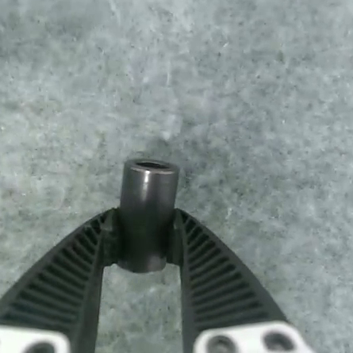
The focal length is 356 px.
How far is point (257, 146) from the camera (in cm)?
15.3
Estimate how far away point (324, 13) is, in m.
0.160
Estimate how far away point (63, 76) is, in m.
0.149
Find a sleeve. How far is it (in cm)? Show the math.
Pixel: (148, 198)
Edges: (138, 272), (152, 159)
Apparent size = sqrt((152 - 138)^2 + (272 - 159)^2) = 114 px
True size ≈ 4.0 cm
Distance = focal length * true size / apparent size = 356 * 4.0 / 114 = 12.5 cm
